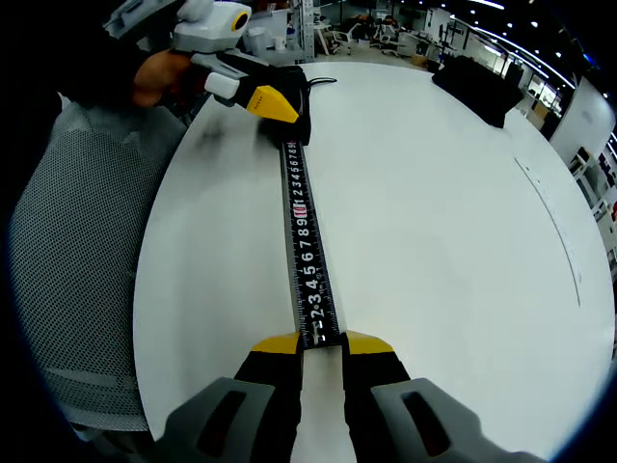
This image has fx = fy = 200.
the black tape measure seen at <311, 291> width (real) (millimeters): 24
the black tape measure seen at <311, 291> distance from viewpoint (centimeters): 12.7
